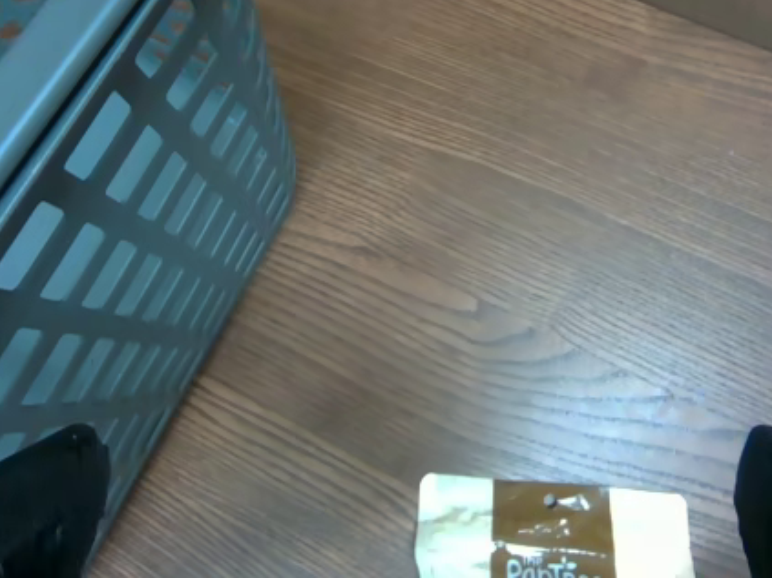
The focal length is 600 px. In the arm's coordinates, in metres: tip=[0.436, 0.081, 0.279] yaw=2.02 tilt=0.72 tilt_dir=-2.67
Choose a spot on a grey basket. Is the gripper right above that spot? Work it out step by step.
Grey basket: at (53, 258)
Where the gripper would land: (423, 426)
Error right in the picture ≈ -0.103 m
Error up in the picture ≈ 0.049 m
Picture right, in the arm's axes = (cos(yaw), sin(yaw)) = (cos(2.02), sin(2.02)) = (-0.434, 0.901)
Picture up, in the arm's axes = (-sin(yaw), cos(yaw)) = (-0.901, -0.434)
Move = error right * picture right + error up * picture up = -0.103 * (-0.434, 0.901) + 0.049 * (-0.901, -0.434) = (0.001, -0.114) m
New position = tip + move = (0.436, 0.081) + (0.001, -0.114) = (0.437, -0.033) m
Length of the move = sqrt(0.001^2 + (-0.114)^2) = 0.114 m
Lined up (within 0.02 m)? 0.114 >= 0.02, so no
